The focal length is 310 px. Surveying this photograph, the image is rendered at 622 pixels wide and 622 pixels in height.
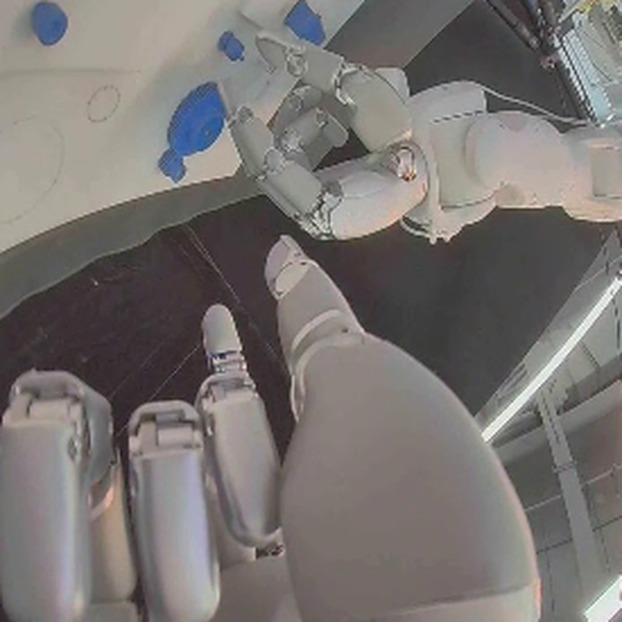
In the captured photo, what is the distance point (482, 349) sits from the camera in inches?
39.07

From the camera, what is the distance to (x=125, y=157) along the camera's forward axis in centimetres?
22.0

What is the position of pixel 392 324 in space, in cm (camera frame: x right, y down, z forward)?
(26.0, 3.2, 96.8)

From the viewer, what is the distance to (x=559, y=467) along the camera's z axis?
177.0 centimetres

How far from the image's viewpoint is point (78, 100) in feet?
0.47

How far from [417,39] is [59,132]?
643 mm

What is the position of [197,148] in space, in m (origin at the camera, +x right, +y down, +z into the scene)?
(-0.104, -0.125, 0.267)

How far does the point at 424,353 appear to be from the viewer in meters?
0.99

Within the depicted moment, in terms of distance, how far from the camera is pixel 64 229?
0.21 meters

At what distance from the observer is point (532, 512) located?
182.1cm

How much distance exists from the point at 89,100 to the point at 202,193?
26.5cm

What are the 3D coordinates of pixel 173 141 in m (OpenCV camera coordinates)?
(-0.118, -0.122, 0.242)

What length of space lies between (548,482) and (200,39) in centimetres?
286.6

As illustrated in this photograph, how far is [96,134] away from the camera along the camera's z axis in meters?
0.18

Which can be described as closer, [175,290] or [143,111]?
[143,111]

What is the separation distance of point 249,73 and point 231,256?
63.5 centimetres

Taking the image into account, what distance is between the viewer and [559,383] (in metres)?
2.35

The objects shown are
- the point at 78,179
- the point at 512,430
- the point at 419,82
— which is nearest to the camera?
the point at 78,179

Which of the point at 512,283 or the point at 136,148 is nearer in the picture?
the point at 136,148

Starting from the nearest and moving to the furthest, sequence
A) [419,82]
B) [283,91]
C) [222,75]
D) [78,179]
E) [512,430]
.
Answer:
[78,179] < [222,75] < [283,91] < [419,82] < [512,430]

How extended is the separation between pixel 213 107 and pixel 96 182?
111 millimetres

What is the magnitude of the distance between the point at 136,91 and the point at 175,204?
19.5cm

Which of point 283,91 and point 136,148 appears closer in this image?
point 136,148
